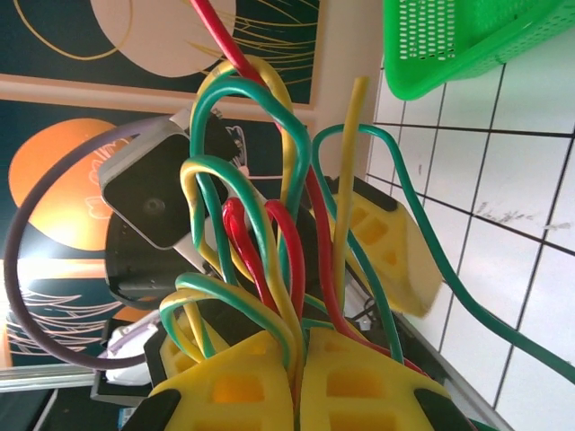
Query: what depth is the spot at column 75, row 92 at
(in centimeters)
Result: Approx. 63.0 cm
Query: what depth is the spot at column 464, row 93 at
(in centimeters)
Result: Approx. 44.8 cm
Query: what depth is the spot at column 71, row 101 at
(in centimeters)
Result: Approx. 63.1 cm
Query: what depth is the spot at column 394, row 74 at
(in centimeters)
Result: Approx. 43.5 cm
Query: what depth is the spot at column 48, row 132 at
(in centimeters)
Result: Approx. 63.6 cm
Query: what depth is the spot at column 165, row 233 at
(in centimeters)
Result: Approx. 16.3 cm
